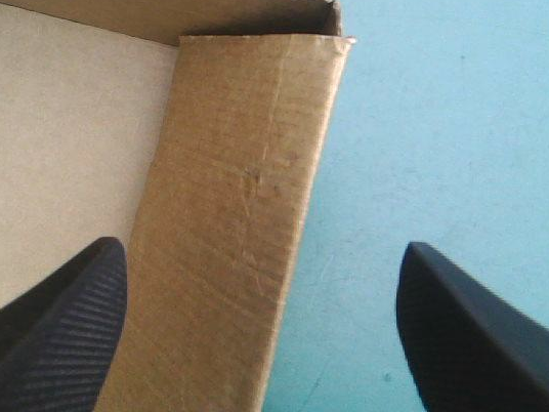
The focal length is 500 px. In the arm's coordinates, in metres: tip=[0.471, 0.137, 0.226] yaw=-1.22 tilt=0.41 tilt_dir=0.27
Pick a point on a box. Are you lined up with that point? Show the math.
Box: at (133, 99)
Where the gripper would land: (257, 253)
Offset right in the image: about -0.059 m
Offset up in the image: about 0.059 m
Image right, in the arm's axes = (cos(yaw), sin(yaw)) = (cos(-1.22), sin(-1.22)) = (0.344, -0.939)
Image up, in the arm's axes = (-sin(yaw), cos(yaw)) = (0.939, 0.344)
Move = offset right * image right + offset up * image up = -0.059 * (0.344, -0.939) + 0.059 * (0.939, 0.344) = (0.035, 0.076) m
New position = tip + move = (0.471, 0.137) + (0.035, 0.076) = (0.506, 0.213) m
Distance to move = sqrt(0.035^2 + 0.076^2) = 0.084 m
Lined up (within 0.02 m)? 0.084 >= 0.02, so no
